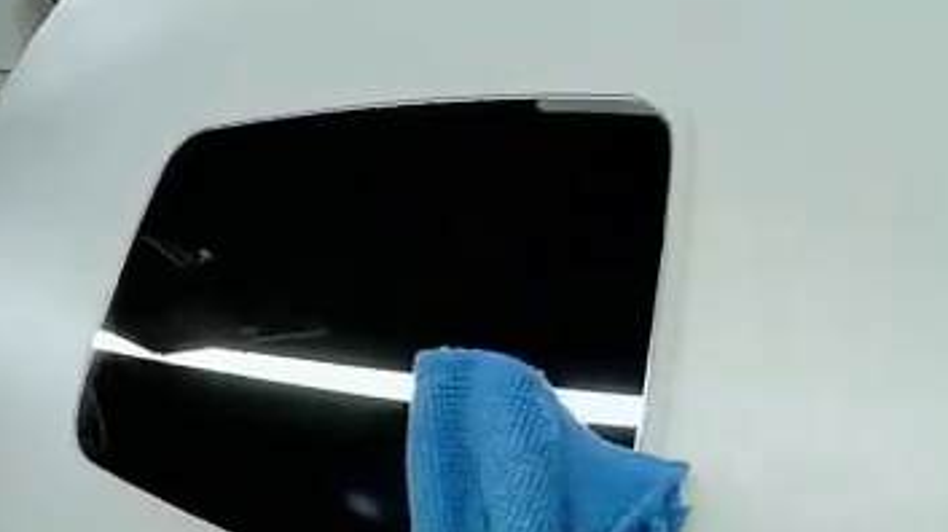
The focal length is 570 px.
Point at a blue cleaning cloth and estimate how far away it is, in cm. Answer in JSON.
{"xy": [530, 498], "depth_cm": 10.7}
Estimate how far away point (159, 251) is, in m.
0.208
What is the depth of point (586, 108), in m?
0.169
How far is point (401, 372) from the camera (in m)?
0.154
